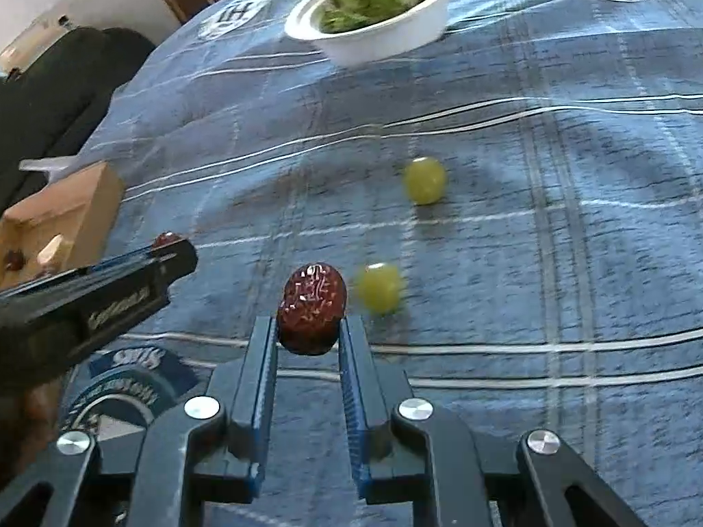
Which one is farther, camera-wise: the green grape at pixel column 379, row 287 or the wrinkled date at pixel column 315, row 293? Tell me briefly. -> The farther one is the green grape.
Can I get the width of the green grape at pixel column 379, row 287? Tell me briefly. -> 0.8 in wide.
